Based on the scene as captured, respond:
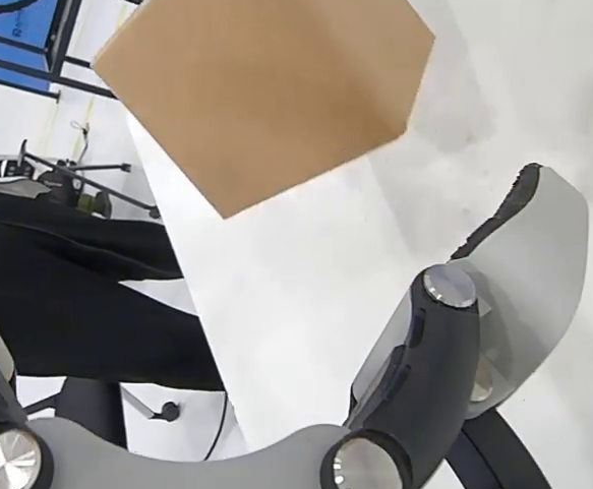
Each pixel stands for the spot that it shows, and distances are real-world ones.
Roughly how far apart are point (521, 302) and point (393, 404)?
0.026 m

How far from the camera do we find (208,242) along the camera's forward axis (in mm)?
404

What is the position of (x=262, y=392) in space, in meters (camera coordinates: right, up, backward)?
(-0.024, -0.089, -0.318)

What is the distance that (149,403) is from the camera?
1966 millimetres

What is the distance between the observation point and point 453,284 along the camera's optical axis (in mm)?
85

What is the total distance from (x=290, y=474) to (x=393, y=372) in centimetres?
2.1

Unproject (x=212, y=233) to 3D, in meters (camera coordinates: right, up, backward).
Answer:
(-0.071, 0.006, -0.399)

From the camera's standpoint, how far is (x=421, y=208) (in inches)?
9.24

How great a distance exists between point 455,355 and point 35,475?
57 mm

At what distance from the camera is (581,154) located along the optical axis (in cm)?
18.1

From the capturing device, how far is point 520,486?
91mm

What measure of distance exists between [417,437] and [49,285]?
0.903 m

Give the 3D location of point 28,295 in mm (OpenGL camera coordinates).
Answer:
(-464, -97, -820)

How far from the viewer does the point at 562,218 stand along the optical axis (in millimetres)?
91

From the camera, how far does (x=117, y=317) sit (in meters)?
0.925

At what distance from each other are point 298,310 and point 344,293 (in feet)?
0.129

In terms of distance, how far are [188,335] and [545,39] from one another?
91.8cm

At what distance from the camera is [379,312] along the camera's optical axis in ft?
0.819
